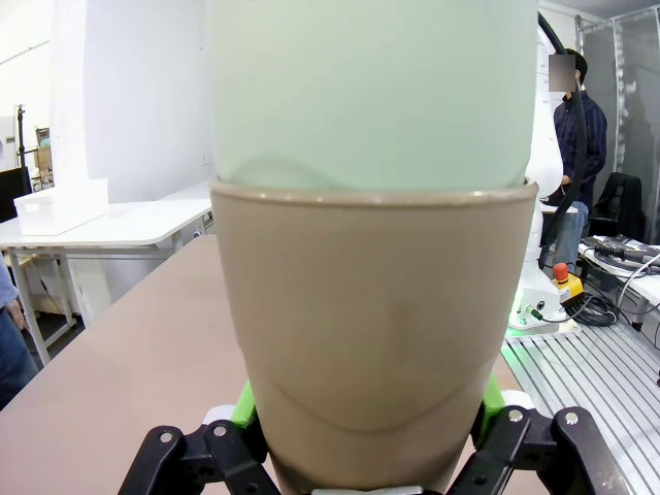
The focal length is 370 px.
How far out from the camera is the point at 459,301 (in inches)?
2.67

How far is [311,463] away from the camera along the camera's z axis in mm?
87

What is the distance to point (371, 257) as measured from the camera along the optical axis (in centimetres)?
6.2

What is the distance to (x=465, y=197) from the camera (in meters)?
0.060

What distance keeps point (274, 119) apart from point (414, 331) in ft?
0.151

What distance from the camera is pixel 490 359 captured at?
8.3cm

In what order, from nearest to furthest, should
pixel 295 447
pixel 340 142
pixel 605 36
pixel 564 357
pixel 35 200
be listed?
pixel 340 142, pixel 295 447, pixel 564 357, pixel 35 200, pixel 605 36

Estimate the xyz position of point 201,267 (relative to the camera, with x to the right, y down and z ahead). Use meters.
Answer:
(-0.271, 0.029, 0.753)

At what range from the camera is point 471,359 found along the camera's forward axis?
7.7cm

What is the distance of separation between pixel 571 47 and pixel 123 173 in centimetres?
418.4

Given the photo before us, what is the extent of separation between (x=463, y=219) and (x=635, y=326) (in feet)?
3.373

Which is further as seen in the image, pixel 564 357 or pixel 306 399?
pixel 564 357

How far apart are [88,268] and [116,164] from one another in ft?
1.982

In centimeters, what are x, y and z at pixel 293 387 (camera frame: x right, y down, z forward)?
(-0.8, 2.9, 7.8)

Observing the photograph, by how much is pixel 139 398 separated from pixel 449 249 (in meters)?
0.409

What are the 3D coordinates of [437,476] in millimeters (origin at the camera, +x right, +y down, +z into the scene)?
(31, 65, 92)

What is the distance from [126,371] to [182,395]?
0.095m

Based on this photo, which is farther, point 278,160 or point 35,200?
point 35,200

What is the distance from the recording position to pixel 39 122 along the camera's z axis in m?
2.612

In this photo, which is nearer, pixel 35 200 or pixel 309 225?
pixel 309 225

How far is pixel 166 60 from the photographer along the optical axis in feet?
7.446

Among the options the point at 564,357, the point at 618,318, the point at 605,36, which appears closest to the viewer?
the point at 564,357

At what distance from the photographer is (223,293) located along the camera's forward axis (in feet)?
2.072
